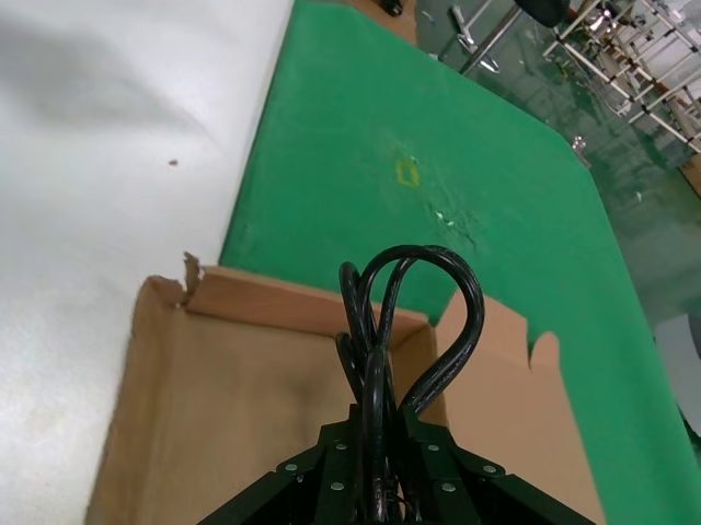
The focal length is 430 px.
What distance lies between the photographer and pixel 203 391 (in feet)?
0.897

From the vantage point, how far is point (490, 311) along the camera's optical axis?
0.397m

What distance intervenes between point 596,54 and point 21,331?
16.203ft

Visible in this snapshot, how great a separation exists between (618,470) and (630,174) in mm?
3701

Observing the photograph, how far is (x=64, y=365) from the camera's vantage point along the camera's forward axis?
0.821 feet

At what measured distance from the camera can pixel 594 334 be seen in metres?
0.545

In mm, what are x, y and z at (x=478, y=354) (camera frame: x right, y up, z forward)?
(108, -78, 371)

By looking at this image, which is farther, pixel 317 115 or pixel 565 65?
pixel 565 65

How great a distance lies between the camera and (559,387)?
459 mm

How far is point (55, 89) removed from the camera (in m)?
0.335

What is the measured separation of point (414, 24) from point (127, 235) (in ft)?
4.910

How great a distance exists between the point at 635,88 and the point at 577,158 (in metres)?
4.220

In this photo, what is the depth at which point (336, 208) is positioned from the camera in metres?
0.420

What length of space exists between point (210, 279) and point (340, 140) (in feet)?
0.867

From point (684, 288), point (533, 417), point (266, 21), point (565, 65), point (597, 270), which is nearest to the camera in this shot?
point (533, 417)

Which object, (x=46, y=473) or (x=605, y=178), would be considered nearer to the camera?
(x=46, y=473)

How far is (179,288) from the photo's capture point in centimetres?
26.5

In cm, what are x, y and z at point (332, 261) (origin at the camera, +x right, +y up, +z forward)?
(-1.8, 0.3, 38.6)

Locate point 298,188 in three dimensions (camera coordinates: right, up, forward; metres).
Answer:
(-0.051, 0.072, 0.406)

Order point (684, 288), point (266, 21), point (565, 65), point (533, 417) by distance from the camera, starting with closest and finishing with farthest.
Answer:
1. point (533, 417)
2. point (266, 21)
3. point (684, 288)
4. point (565, 65)

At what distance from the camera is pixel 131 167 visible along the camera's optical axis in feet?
1.100

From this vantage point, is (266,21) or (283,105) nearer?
(283,105)

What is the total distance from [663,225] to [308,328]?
3.774 metres
